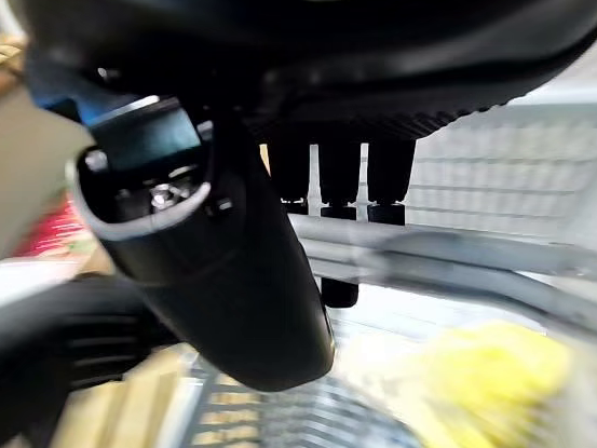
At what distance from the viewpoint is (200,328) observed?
70 mm

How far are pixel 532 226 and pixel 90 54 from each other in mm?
316

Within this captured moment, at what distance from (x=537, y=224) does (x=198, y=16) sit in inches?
12.02

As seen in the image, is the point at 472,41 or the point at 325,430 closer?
the point at 472,41

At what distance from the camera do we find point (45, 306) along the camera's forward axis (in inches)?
4.32

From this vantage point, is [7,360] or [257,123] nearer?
[257,123]

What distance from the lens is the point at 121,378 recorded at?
134 millimetres

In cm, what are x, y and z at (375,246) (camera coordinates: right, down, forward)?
(2.8, 0.8, 11.5)

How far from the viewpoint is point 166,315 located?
0.225 feet

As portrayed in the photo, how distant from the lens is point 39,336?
106 mm

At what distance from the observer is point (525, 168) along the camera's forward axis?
227mm

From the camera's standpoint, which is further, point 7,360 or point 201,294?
point 7,360

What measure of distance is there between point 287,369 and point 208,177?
0.193ft

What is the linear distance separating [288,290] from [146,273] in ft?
0.096

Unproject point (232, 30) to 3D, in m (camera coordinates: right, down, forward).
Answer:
(-0.008, -0.025, 0.044)

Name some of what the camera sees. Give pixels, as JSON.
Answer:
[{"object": "handle", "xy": [478, 262]}]

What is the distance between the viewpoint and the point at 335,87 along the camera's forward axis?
0.170ft

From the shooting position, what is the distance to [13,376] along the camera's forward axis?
0.367 ft
